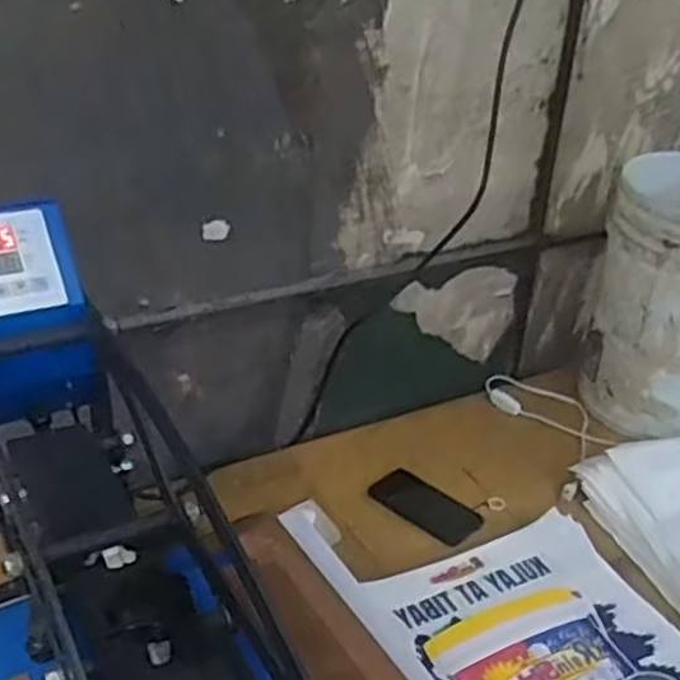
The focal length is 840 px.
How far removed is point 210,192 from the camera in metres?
1.13

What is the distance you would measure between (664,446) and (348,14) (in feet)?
2.45

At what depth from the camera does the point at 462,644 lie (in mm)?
939

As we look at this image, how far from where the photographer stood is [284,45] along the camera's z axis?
109.6 cm

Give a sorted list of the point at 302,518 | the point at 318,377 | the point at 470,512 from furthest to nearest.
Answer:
the point at 318,377, the point at 470,512, the point at 302,518

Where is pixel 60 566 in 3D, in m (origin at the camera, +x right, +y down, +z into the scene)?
(-0.233, 0.194, 0.700)

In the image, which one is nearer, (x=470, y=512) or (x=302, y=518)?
(x=302, y=518)

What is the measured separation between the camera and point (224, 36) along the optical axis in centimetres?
105.6

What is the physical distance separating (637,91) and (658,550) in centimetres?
74.6

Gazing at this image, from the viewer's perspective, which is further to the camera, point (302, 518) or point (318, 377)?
point (318, 377)

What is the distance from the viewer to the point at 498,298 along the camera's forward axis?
147.0 cm

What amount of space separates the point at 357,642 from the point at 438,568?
1.233 feet

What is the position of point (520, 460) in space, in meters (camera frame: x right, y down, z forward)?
(0.286, 0.194, 1.292)

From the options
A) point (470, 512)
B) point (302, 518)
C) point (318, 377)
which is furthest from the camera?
point (318, 377)

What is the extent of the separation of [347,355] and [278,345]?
12.6 centimetres

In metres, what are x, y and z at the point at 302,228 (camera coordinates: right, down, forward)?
(-0.046, -0.139, 1.209)

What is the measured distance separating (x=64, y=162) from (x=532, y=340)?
2.878 feet

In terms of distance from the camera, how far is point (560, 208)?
144.6 cm

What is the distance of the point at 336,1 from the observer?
1.11 m

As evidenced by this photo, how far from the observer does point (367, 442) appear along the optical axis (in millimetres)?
1310

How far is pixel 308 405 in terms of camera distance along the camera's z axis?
4.439ft

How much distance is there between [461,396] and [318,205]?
42.7 cm

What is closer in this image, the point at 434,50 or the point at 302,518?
the point at 302,518
